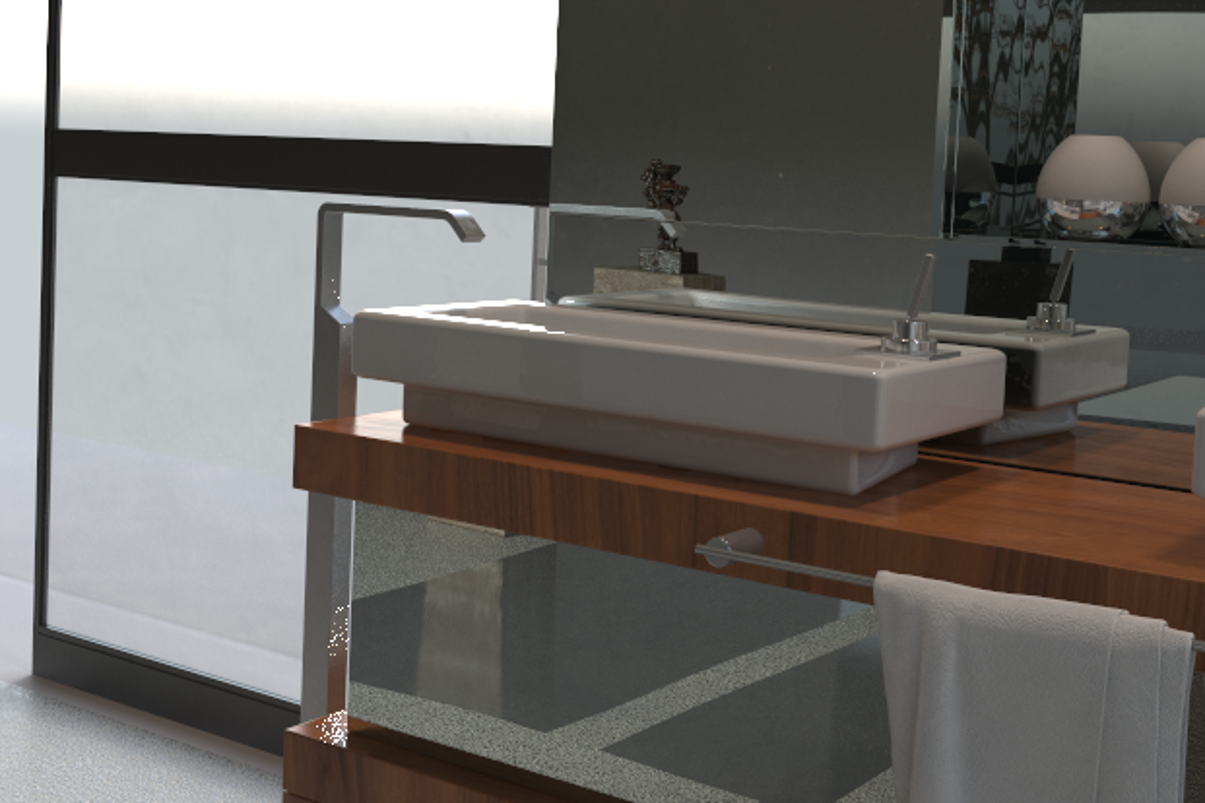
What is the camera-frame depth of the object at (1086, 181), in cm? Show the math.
Edge pixels: (1035, 187), (1150, 188)
Real span parallel to the image plane ≈ 14.3 cm
Span in pixels = √((1150 − 1035)² + (188 − 187)²) = 115 px
Focal length ≈ 1720 px
Distance from the camera = focal length × real span ÷ span in pixels = 1720 × 14.3 ÷ 115 = 213.9 cm
